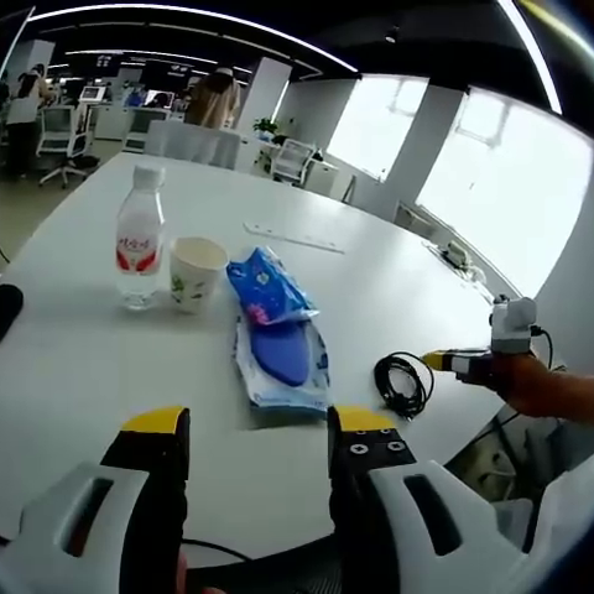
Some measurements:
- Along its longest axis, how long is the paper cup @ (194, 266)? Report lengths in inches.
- about 3.6 inches
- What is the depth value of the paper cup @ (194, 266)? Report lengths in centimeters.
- about 28.1 centimeters
